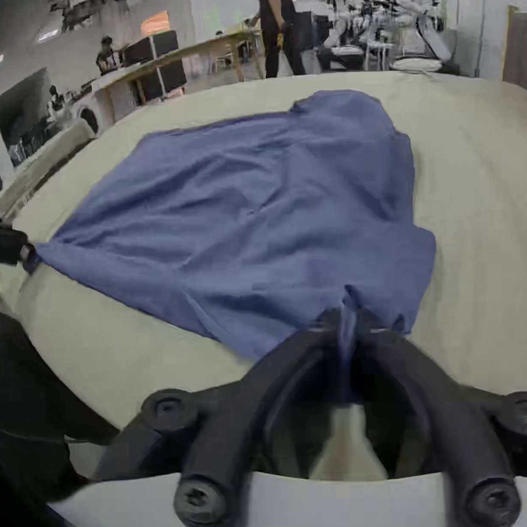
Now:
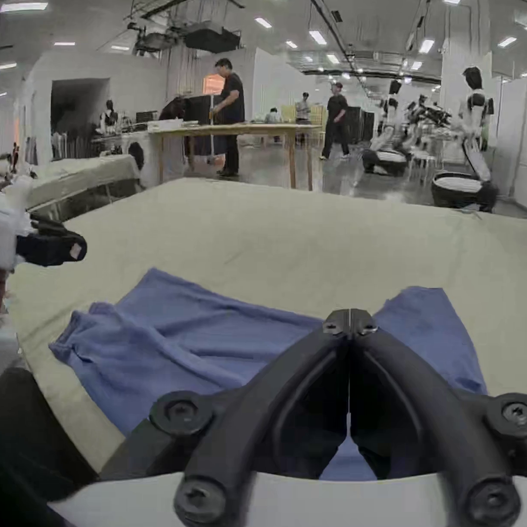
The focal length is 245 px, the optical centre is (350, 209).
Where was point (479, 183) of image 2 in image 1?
[439, 62]
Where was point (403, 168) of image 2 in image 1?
[361, 60]
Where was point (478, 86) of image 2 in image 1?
out of view
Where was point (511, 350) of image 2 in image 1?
[447, 157]
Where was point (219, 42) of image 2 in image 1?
out of view
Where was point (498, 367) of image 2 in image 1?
[429, 169]
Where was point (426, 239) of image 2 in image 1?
[362, 88]
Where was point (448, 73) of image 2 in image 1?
out of view
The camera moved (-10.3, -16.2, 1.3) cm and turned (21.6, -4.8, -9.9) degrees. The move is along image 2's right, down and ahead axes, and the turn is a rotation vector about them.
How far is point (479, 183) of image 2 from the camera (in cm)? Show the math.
Same point in image 1: (439, 62)
Lens distortion: too large to triangulate
Depth ≈ 227.8 cm
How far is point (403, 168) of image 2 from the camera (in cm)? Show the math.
Same point in image 1: (361, 60)
Lens distortion: too large to triangulate
Depth ≈ 380.2 cm
